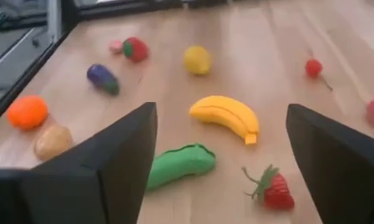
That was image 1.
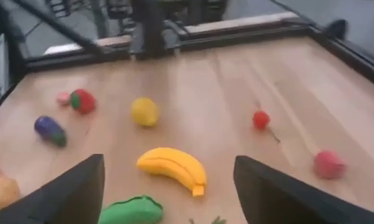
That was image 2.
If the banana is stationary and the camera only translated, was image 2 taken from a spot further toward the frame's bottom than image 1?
no
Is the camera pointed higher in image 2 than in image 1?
yes
